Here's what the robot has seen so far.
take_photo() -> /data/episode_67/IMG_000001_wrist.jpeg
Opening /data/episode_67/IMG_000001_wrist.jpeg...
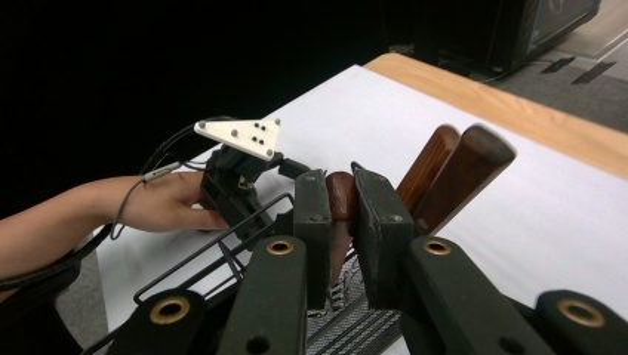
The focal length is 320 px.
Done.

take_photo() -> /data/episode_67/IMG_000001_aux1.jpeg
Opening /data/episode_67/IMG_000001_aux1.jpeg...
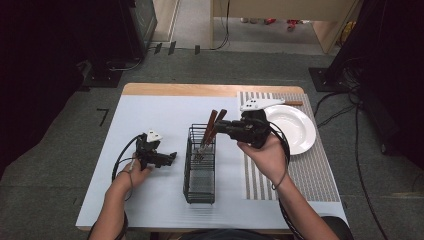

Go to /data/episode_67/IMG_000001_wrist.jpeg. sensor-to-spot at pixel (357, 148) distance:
436 millimetres
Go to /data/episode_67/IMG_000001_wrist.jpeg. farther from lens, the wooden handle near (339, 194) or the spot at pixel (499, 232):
the spot at pixel (499, 232)
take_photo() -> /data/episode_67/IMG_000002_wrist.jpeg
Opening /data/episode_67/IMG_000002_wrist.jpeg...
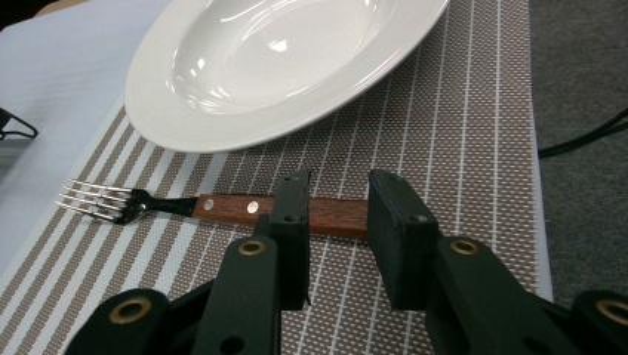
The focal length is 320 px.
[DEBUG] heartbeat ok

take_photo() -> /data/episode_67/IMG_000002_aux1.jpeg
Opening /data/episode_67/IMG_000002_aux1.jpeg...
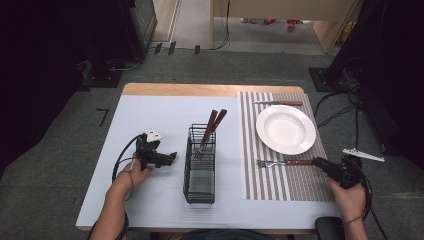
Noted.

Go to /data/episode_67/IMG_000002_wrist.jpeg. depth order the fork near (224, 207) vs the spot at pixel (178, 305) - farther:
the fork near (224, 207)
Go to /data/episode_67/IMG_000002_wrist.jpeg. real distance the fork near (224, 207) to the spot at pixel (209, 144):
33 millimetres
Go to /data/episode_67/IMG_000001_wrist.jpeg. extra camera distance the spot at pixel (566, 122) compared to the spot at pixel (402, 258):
328 millimetres
